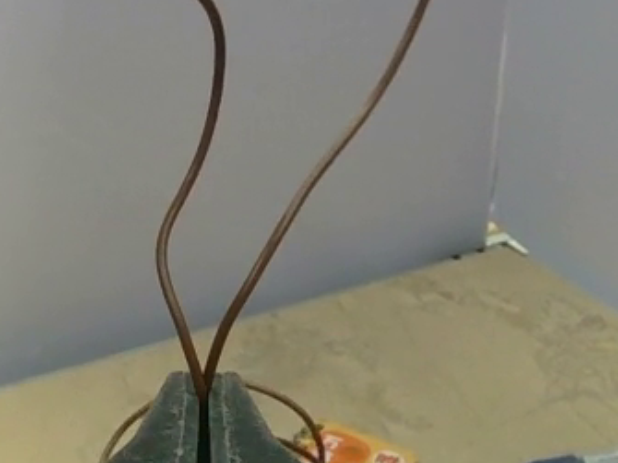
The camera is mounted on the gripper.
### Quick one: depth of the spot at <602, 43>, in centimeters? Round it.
Roughly 71 cm

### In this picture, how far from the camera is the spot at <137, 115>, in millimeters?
Roughly 682 mm

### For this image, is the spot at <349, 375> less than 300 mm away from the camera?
No

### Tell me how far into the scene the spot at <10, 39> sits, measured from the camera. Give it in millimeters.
Roughly 613 mm

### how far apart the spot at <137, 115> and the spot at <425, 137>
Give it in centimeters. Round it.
Roughly 30 cm

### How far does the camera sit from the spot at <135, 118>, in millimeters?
Roughly 683 mm

